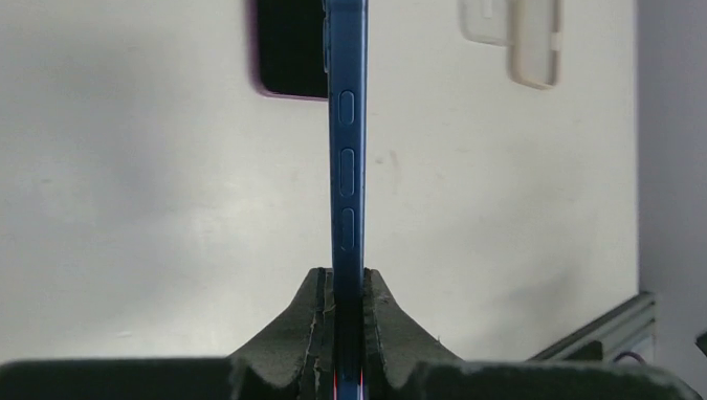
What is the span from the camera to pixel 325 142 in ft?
1.047

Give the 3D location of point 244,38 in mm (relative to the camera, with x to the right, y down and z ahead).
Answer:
(-66, -98, 280)

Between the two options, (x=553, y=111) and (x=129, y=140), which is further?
(x=553, y=111)

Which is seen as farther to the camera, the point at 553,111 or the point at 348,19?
the point at 553,111

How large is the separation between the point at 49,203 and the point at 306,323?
18.8 cm

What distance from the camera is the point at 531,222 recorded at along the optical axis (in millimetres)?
489

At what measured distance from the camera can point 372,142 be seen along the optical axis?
0.346 meters

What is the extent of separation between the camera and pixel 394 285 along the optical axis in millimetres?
365

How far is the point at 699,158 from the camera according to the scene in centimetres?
63.8

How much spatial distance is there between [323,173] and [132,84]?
0.425 ft

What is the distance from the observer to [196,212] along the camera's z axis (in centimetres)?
26.4

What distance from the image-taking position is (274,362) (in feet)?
0.232

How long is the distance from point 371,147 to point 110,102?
0.177 meters

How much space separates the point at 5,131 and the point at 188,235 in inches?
3.85

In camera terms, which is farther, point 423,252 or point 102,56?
point 423,252

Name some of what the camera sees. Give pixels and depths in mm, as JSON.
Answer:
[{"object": "phone", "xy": [347, 164], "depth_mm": 98}]

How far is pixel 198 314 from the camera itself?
0.871 feet

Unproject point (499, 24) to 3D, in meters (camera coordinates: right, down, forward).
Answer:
(0.139, -0.167, 0.440)
